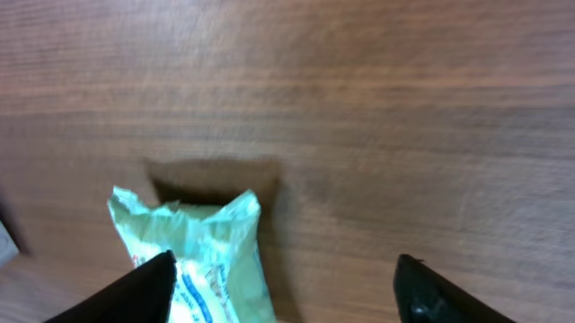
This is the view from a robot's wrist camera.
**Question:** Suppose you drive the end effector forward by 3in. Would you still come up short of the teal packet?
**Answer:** no

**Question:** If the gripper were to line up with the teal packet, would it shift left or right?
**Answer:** left

